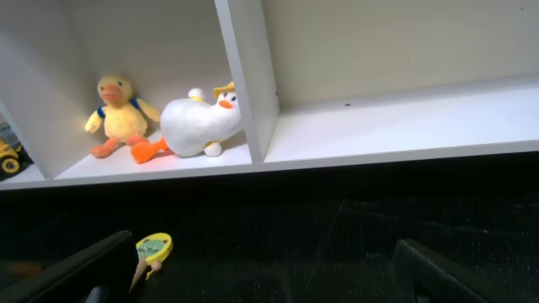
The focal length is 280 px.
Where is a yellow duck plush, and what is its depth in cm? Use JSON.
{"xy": [126, 125], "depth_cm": 44.1}
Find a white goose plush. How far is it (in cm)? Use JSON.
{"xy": [199, 124], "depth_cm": 34.1}
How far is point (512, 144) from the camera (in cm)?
27.5
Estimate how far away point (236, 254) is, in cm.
32.3
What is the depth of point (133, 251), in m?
0.096
